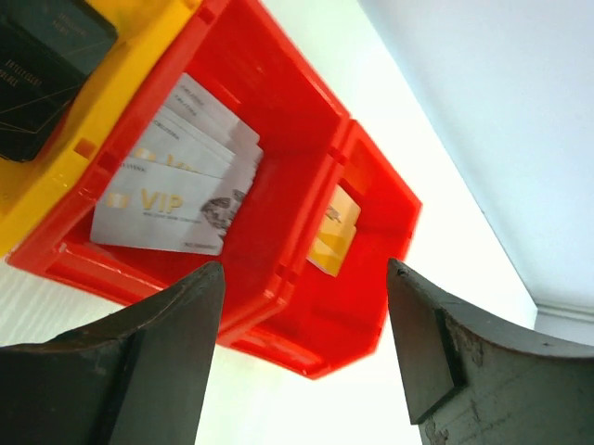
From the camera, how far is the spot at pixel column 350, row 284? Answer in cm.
The camera is separated from the spot at pixel column 350, row 284 by 32.6 centimeters.

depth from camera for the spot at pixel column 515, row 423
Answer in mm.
From where the picture was taken, the spot at pixel column 515, row 423 is about 61 millimeters away.

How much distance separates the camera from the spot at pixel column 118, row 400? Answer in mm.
The spot at pixel column 118, row 400 sits 66 millimeters from the camera.

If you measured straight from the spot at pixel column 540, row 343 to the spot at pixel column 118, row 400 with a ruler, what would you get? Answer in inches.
The distance separating the spot at pixel column 540, row 343 and the spot at pixel column 118, row 400 is roughly 3.1 inches.

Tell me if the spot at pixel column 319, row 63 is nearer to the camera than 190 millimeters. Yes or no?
no

